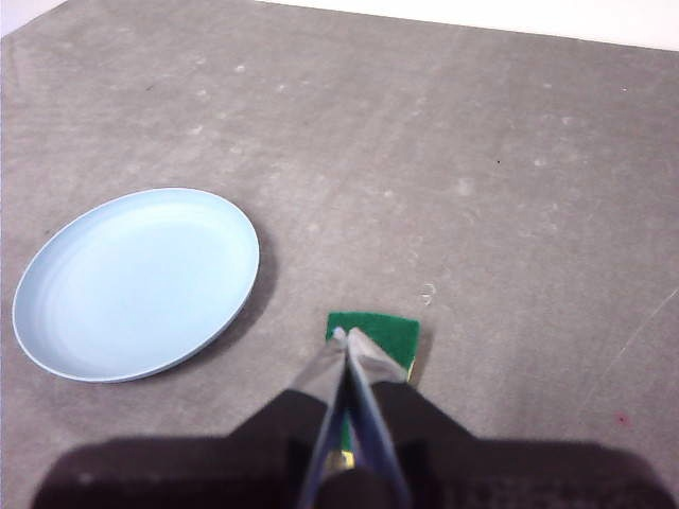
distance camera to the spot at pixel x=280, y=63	66.7 cm.
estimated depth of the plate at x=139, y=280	42.4 cm.
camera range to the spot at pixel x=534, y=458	5.6 cm.
